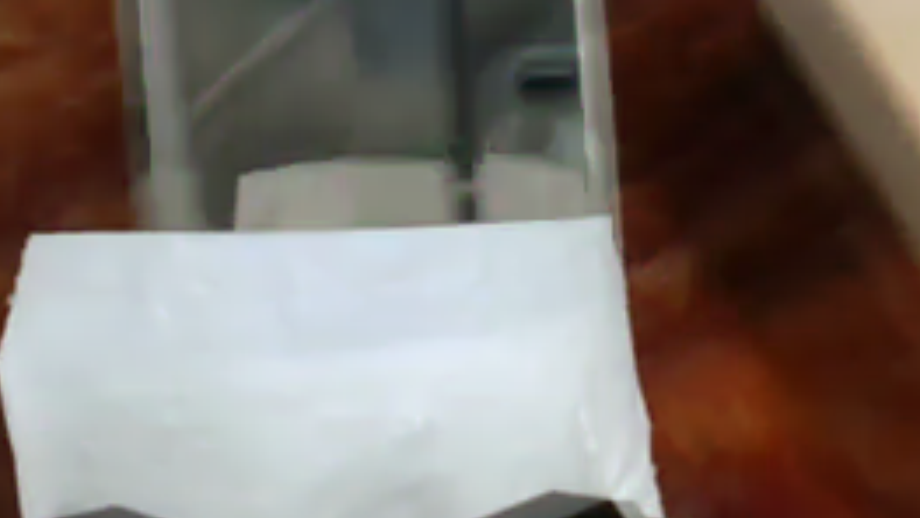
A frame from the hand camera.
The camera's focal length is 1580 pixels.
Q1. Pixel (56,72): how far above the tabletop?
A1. 0.0 inches

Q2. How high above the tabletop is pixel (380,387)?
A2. 6.0 inches

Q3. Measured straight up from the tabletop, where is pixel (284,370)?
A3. 5.9 inches

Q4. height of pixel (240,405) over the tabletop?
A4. 6.0 inches

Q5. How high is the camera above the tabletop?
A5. 13.9 inches

